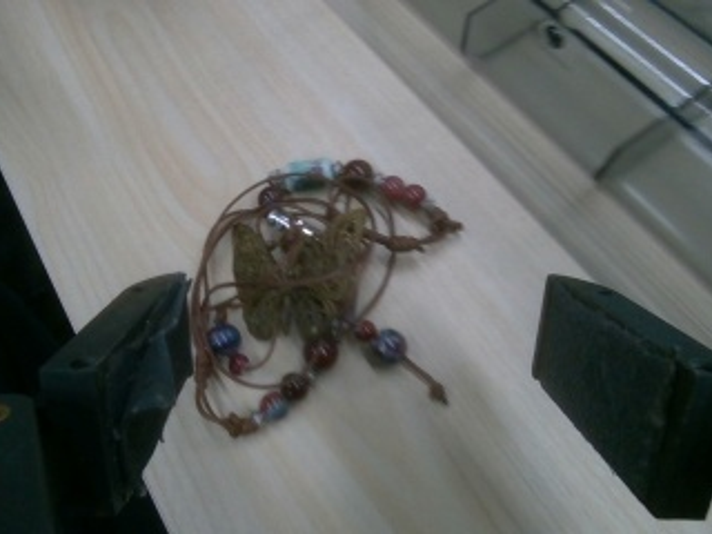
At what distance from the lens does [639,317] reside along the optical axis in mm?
80

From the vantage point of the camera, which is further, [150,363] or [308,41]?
[308,41]

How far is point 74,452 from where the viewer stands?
61 mm

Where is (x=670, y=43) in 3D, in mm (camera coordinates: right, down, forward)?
(104, -74, 168)

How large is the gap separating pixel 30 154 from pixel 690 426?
0.667 ft

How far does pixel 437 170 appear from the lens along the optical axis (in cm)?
15.8

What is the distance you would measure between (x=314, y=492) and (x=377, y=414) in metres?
0.026

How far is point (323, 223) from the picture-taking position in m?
0.146

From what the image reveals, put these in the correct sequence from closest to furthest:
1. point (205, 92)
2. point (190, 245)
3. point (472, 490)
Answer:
point (472, 490) → point (190, 245) → point (205, 92)

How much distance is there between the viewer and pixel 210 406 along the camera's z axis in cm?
13.5

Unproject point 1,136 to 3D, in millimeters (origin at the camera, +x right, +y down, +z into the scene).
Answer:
(-135, -50, 173)

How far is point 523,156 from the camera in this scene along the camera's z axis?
0.519ft

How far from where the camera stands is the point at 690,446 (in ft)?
0.221

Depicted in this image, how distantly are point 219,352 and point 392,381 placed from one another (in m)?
0.050

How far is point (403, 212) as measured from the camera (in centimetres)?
15.2

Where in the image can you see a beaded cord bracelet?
[310,285]

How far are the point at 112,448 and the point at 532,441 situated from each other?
0.345 feet

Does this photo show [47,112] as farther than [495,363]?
Yes
